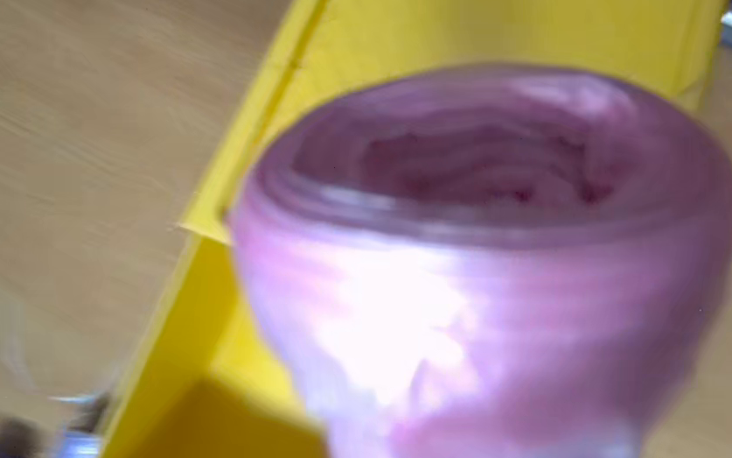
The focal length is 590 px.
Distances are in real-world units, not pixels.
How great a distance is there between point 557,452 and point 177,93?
0.517 meters

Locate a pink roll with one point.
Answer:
[489, 313]

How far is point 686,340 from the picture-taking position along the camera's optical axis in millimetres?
60

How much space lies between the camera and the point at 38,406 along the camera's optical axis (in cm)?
48.8

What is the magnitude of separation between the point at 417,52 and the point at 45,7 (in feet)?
1.486

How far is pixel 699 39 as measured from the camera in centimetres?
22.5

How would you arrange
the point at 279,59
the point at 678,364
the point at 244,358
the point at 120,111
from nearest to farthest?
the point at 678,364 < the point at 279,59 < the point at 244,358 < the point at 120,111

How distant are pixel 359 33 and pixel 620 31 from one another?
11.5cm

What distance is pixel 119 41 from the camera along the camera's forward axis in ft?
1.799

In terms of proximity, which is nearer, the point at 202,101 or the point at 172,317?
the point at 172,317

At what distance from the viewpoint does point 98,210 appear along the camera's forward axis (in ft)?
1.688

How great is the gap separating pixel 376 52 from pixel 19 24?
0.447 m

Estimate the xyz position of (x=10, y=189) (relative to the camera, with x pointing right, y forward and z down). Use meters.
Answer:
(-0.273, 0.533, -0.034)

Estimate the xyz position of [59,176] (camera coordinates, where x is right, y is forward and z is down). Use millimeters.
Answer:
(-237, 528, -43)

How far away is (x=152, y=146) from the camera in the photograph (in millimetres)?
519

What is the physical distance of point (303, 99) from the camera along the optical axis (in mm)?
254

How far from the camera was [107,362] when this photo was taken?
1.591 feet

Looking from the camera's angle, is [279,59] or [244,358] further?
[244,358]
